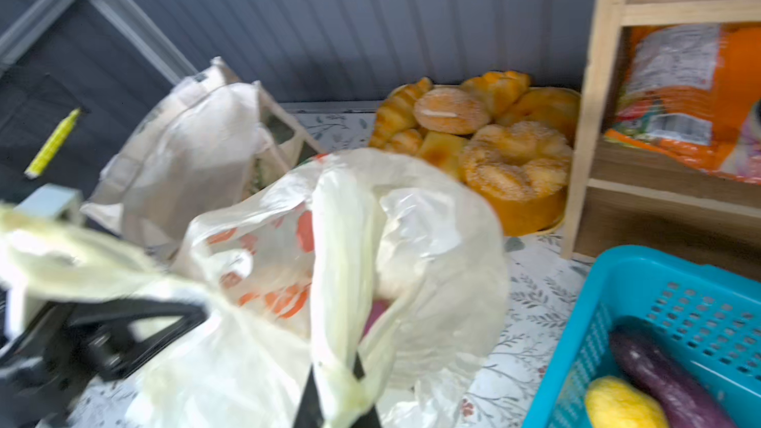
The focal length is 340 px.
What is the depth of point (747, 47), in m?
0.24
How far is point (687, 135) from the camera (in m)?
0.24
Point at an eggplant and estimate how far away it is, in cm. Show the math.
Position in the image: (702, 424)
Opposite edges: (671, 427), (709, 393)
Apparent span = √((709 - 671)² + (427 - 393)²) = 51 px
Real span ≈ 3.9 cm
Distance = focal length · real span / apparent span = 340 · 3.9 / 51 = 26.0 cm
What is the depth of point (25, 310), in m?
0.20
